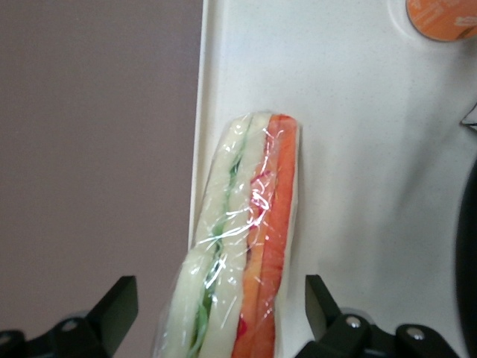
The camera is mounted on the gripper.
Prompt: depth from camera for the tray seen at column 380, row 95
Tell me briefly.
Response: I'd say 17.4 cm.

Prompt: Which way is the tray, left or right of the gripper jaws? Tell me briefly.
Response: My answer: right.

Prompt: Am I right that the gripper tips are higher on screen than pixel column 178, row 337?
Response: Yes.

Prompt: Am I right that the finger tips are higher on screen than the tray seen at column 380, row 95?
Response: No.

